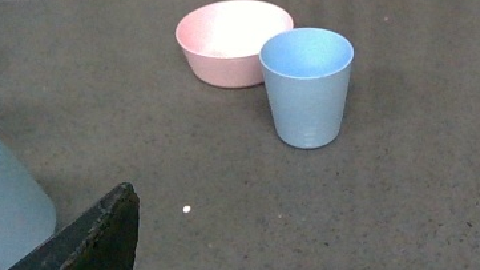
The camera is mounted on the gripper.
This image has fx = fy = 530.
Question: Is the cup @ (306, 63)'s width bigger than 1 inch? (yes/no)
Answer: yes

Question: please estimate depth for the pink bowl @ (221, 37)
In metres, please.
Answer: 0.582 metres

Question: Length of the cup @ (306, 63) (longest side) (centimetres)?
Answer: 10.3 centimetres

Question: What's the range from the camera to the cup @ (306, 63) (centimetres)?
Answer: 46.8 centimetres

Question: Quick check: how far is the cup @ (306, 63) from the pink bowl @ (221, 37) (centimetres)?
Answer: 15.1 centimetres

